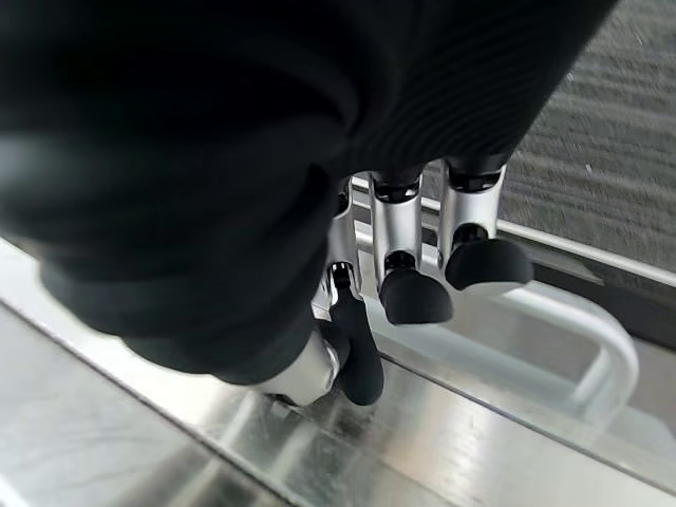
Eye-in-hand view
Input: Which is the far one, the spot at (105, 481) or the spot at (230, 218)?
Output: Farther: the spot at (105, 481)
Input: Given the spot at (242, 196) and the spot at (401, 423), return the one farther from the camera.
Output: The spot at (401, 423) is further.
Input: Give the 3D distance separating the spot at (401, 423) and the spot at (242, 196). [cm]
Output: About 12.5 centimeters apart.
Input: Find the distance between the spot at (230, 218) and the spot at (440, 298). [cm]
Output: approx 9.3 centimeters
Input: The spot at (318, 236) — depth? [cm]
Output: Around 7.7 centimeters.
